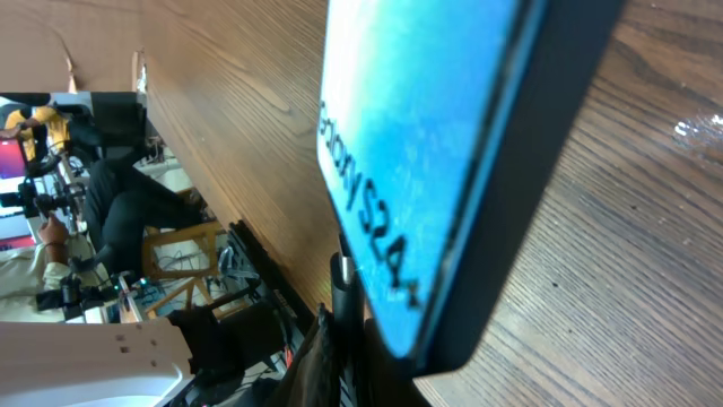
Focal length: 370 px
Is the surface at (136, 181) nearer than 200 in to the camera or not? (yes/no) yes
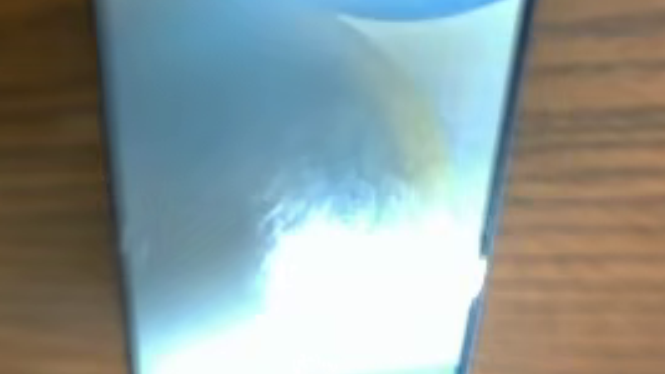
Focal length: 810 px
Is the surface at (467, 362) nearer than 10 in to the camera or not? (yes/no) yes
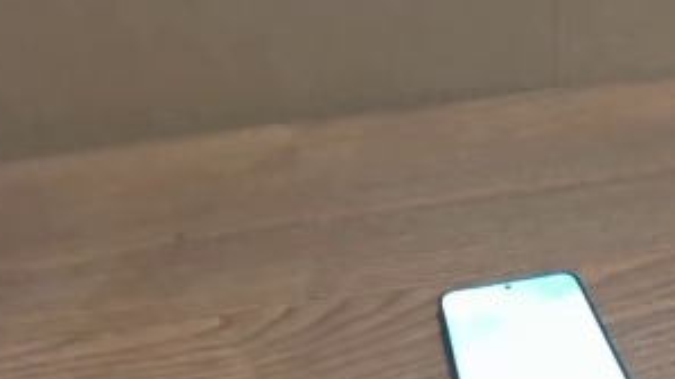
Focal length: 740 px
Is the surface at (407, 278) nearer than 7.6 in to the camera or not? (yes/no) no
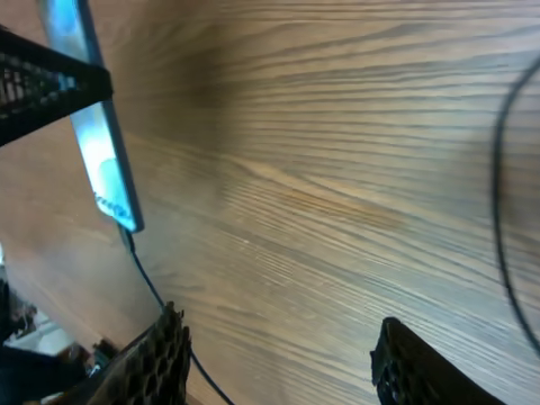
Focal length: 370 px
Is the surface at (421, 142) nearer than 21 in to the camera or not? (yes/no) yes
